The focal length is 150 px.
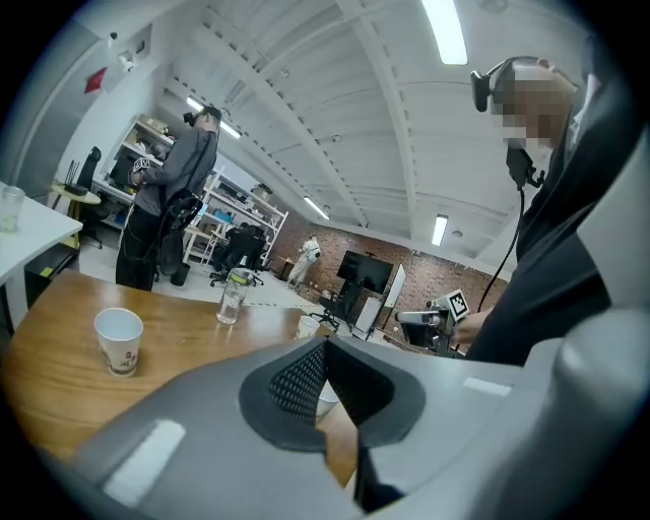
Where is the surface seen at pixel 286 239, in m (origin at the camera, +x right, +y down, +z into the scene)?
(-1.452, -0.677, 5.867)

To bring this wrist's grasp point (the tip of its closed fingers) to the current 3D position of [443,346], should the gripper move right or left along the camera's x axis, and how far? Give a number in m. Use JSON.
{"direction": "right", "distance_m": 0.281}

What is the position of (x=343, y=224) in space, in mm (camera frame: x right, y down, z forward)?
(639, -1017, 4842)

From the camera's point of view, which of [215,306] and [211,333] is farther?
[215,306]

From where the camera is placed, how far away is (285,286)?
14.230 feet

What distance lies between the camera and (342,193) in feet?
10.769

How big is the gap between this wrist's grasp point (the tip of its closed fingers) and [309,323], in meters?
0.403

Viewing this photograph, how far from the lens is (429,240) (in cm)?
336.3

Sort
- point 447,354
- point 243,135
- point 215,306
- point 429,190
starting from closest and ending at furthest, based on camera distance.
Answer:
point 447,354 < point 215,306 < point 429,190 < point 243,135

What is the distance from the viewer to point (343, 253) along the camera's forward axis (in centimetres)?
460.1

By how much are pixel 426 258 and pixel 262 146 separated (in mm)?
4630

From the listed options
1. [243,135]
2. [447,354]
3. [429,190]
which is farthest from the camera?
[243,135]

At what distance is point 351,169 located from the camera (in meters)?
2.581

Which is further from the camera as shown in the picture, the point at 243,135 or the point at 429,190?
the point at 243,135

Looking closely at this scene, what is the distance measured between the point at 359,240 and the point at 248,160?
3645mm

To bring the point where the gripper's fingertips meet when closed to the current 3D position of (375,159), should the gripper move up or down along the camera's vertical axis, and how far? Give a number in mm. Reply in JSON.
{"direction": "up", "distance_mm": 1573}

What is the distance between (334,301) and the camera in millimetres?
2998

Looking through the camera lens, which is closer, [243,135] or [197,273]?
[197,273]

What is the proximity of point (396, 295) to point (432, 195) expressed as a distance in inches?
83.59

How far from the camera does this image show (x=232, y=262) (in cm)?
215.0

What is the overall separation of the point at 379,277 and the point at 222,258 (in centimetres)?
293.3

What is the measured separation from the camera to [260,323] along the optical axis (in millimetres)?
500

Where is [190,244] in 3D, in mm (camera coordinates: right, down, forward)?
(-1837, -167, 1709)

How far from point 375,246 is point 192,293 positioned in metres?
4.116

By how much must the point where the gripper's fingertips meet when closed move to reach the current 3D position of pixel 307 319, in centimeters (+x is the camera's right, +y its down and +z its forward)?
(-6.5, 16.1, 38.5)

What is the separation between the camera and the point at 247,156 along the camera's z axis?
303.2 centimetres

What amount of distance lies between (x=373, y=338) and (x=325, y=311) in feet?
3.935
